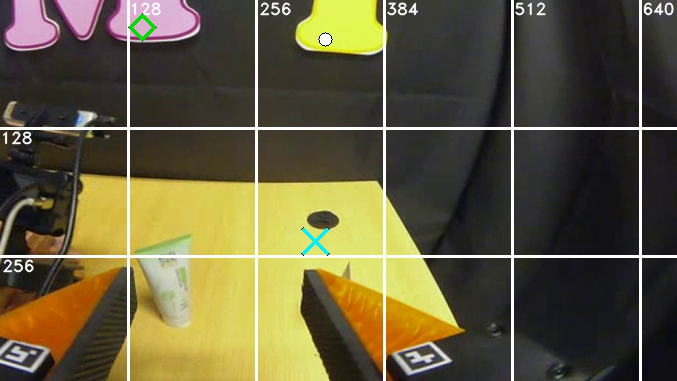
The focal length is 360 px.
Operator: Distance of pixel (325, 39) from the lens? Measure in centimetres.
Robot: Roughly 52.4cm from the viewpoint.
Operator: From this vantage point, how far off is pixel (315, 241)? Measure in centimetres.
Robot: Around 55.2cm.
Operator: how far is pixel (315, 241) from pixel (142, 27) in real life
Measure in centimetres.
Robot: Approximately 46.7cm.
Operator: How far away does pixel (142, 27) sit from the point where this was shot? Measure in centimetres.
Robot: Close to 41.1cm.
